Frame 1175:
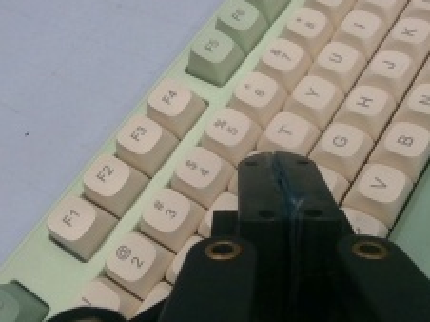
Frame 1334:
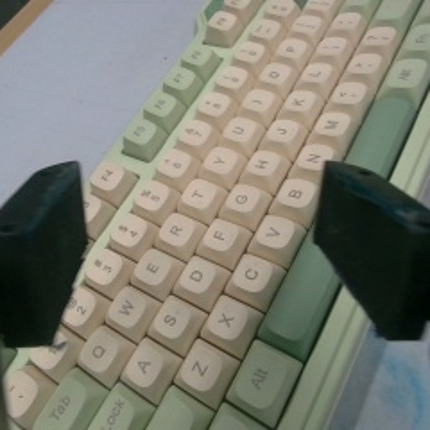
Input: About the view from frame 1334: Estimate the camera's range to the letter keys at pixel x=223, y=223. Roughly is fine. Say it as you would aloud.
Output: Sixteen centimetres.
